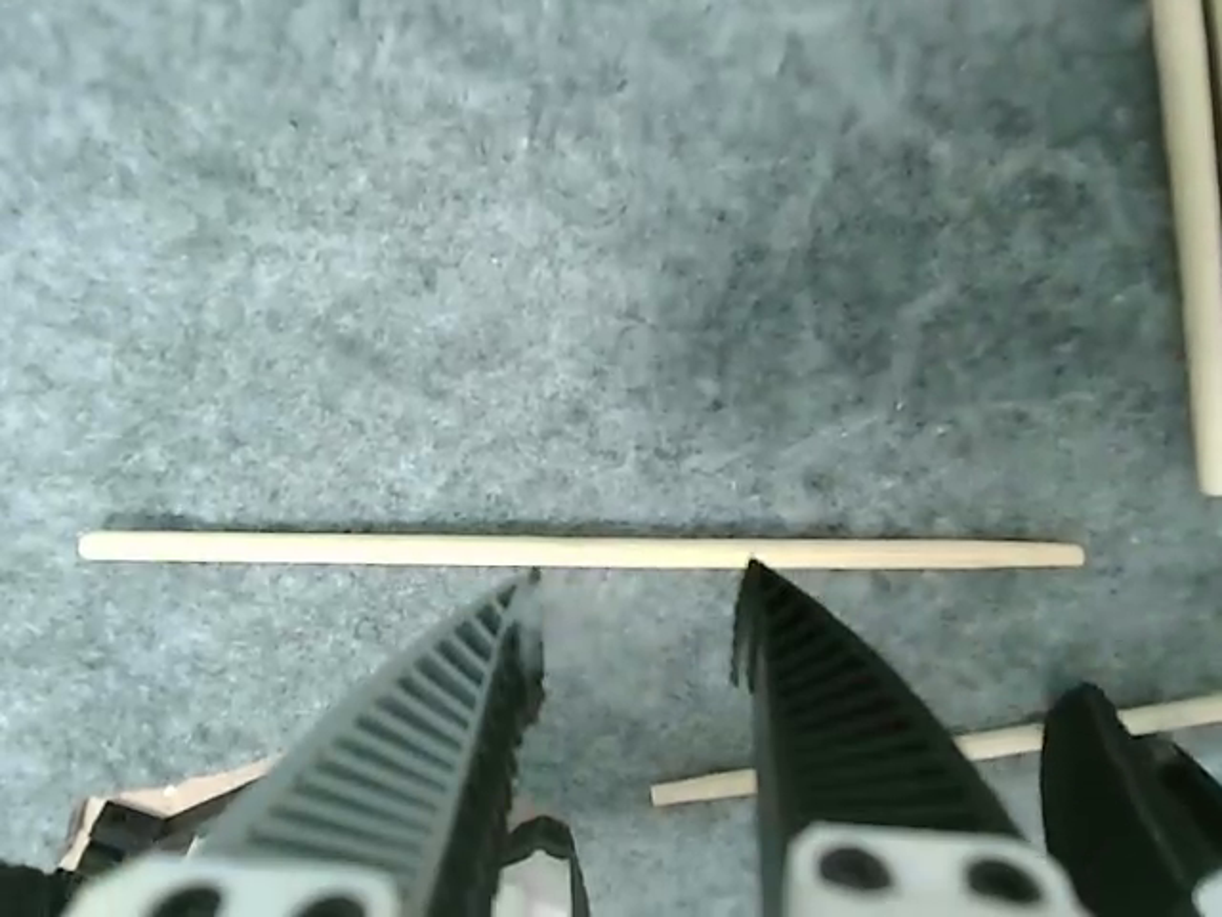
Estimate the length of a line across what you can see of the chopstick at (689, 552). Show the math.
Physical size ≈ 20.0 cm
Opposite edges: (79, 546), (1083, 557)
Apparent size = √((1083 - 79)² + (557 - 546)²) = 1004 px
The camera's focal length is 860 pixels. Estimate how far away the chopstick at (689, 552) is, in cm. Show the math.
Depth = focal length · physical size / apparent size = 860 · 20.0 / 1004 = 17.1 cm
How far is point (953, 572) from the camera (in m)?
0.176
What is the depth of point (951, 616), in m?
0.182
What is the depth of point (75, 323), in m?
0.150
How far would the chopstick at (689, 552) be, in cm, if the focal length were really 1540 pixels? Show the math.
Depth = focal length · physical size / apparent size = 1540 · 20.0 / 1004 = 30.7 cm
